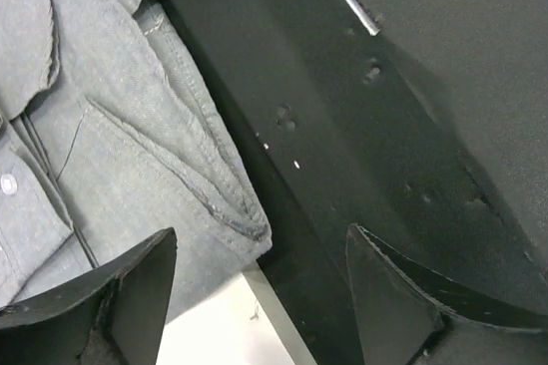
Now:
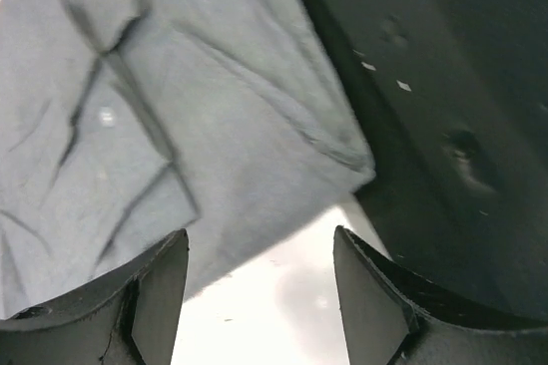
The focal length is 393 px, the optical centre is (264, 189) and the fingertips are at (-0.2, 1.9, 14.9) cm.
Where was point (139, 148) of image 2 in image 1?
[40, 216]
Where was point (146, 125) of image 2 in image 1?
[50, 193]
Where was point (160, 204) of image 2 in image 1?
[61, 276]
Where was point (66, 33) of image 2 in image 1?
out of view
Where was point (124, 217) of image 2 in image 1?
[19, 291]
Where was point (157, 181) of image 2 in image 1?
[59, 251]
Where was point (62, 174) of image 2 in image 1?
out of view
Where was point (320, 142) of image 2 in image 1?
[223, 214]
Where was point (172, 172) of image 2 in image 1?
[75, 241]
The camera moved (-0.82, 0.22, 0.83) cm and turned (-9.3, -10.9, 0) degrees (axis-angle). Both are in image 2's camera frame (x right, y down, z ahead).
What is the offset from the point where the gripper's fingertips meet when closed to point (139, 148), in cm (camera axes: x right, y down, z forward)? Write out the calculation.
Same point in image 1: (40, 216)
Lens distortion: small
With the camera's turn undone = (40, 216) rotated by (9.3, 10.9, 0) degrees = (130, 152)
Shift in x = 130 − 139 = -9 px, too small to triangulate
Depth by eye ≈ 20.5 cm
Right of the camera = (x − centre x) × depth ÷ focal length = (139 − 264) × 20.5 ÷ 393 = -6.5 cm
Down from the camera = (y − centre y) × depth ÷ focal length = (148 − 189) × 20.5 ÷ 393 = -2.1 cm
Offset = (right, down, depth) − fingertips = (-6.5, -2.1, 20.5) − (-0.2, 1.9, 14.9) = (-6.3, -4.0, 5.6) cm
Would the fingertips close on that exact spot? no
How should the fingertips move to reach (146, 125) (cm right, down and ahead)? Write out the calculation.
Same point in image 1: (50, 193)
Lens distortion: small
With the camera's turn undone = (50, 193) rotated by (9.3, 10.9, 0) degrees = (137, 131)
Shift in x = 137 − 146 = -9 px, too small to triangulate
Depth by eye ≈ 20.3 cm
Right of the camera = (x − centre x) × depth ÷ focal length = (146 − 264) × 20.3 ÷ 393 = -6.1 cm
Down from the camera = (y − centre y) × depth ÷ focal length = (125 − 189) × 20.3 ÷ 393 = -3.3 cm
Offset = (right, down, depth) − fingertips = (-6.1, -3.3, 20.3) − (-0.2, 1.9, 14.9) = (-5.9, -5.2, 5.4) cm
Would the fingertips close on that exact spot? no
